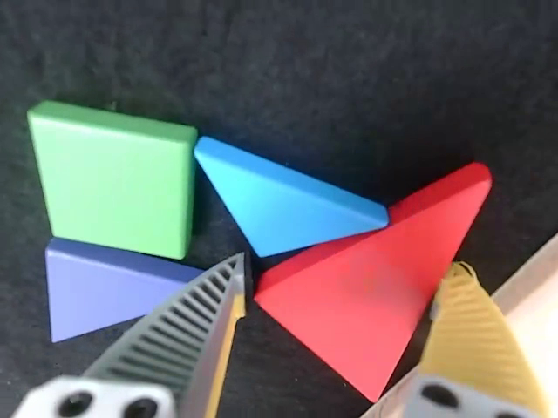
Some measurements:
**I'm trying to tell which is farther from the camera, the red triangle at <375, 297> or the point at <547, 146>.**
It would be the red triangle at <375, 297>.

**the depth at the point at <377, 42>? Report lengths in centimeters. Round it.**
Close to 8 centimeters.

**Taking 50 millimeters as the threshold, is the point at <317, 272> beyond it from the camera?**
yes

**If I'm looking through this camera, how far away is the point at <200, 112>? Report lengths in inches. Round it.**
About 4 inches from the camera.

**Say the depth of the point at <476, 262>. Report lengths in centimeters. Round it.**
I'd estimate 11 centimeters.

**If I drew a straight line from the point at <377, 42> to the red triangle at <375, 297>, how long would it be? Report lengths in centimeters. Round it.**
About 7 centimeters.

